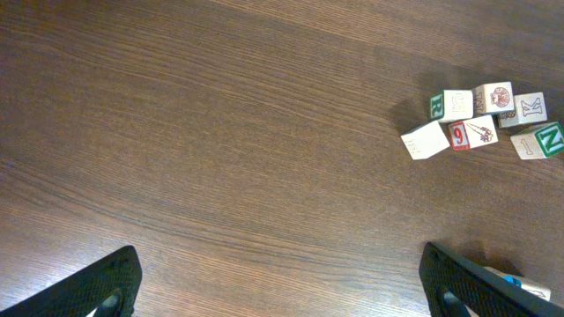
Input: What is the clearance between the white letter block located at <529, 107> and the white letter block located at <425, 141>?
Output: ~7.9 centimetres.
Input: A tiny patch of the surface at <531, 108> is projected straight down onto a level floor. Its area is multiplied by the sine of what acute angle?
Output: ~89°.
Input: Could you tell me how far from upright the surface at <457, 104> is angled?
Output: ~89°.
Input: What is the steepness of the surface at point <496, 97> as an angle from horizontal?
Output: ~0°.
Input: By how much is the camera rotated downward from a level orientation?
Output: ~87°.
